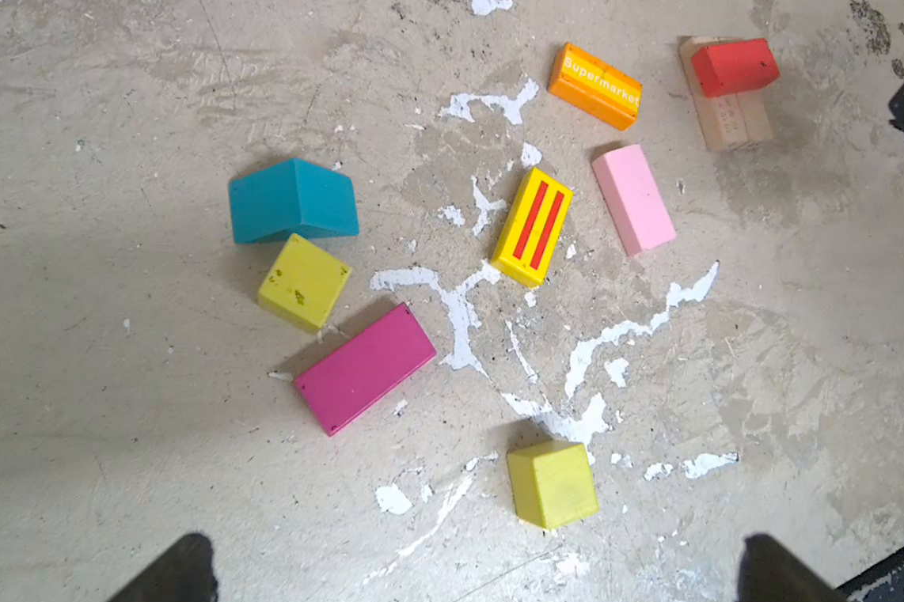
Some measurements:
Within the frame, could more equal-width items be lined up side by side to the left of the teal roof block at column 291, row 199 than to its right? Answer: no
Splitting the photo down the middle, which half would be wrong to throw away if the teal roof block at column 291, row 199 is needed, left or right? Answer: left
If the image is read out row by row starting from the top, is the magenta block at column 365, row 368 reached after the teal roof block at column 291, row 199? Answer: yes
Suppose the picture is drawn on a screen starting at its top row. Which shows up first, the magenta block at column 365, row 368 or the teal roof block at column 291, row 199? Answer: the teal roof block
